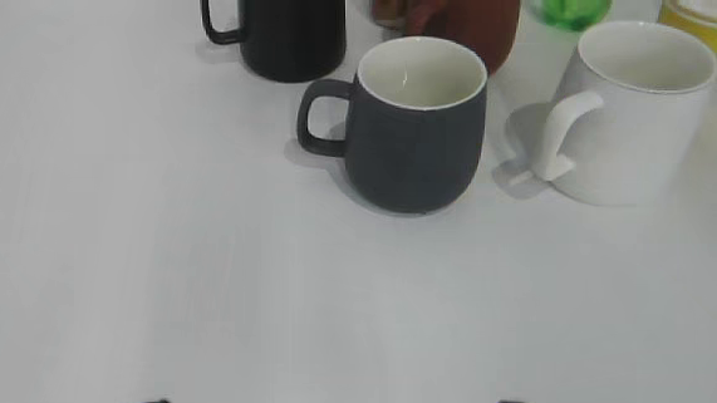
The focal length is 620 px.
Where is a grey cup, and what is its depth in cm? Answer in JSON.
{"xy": [409, 119], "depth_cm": 34.7}
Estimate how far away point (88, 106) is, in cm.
49.1
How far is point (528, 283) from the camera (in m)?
0.365
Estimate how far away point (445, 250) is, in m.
0.384
